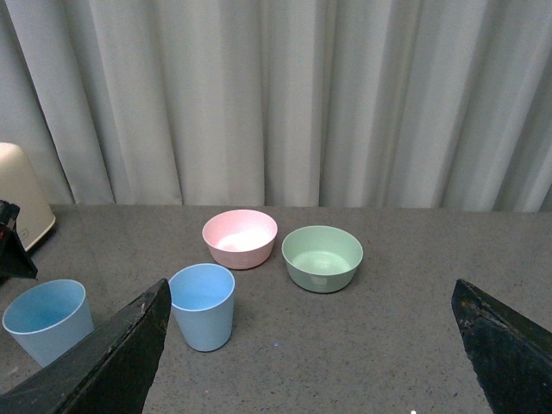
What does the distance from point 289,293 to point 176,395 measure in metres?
0.199

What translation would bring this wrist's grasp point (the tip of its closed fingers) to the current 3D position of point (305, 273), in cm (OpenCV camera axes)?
(3.2, 6.3, 37.0)

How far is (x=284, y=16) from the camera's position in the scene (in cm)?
55.2

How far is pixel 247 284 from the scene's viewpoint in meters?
0.516

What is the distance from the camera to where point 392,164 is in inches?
28.28

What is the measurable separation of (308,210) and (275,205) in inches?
3.05

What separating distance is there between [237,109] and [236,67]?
0.071 m

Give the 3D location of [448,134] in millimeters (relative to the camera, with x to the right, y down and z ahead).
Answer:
(322, -144, 637)

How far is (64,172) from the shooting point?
2.292ft

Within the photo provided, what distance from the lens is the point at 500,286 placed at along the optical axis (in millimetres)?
510

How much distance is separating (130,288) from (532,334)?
1.710ft

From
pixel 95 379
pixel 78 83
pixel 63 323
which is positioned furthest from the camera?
pixel 78 83

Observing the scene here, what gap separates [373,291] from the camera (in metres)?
0.502

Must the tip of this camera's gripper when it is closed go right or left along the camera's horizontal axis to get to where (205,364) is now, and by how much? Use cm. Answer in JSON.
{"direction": "left", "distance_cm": 9.0}

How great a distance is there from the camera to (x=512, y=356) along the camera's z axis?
0.077m

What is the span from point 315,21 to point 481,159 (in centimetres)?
42.4

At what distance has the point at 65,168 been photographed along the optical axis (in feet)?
2.222

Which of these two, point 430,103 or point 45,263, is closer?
point 45,263

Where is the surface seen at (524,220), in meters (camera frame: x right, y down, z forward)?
(0.491, 0.018, 0.673)

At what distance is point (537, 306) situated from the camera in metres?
0.475

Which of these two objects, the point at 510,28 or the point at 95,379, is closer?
the point at 95,379

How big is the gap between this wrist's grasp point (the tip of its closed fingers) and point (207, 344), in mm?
341

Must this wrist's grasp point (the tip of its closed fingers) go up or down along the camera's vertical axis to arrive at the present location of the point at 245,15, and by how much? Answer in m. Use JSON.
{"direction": "up", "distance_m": 0.333}

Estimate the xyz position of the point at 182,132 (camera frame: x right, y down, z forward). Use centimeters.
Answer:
(-18.1, -15.2, 66.1)

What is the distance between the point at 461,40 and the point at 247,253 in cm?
48.6

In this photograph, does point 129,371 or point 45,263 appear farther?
point 45,263

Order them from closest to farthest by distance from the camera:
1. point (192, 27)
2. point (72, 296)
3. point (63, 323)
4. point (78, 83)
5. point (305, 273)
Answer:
point (63, 323)
point (72, 296)
point (305, 273)
point (192, 27)
point (78, 83)
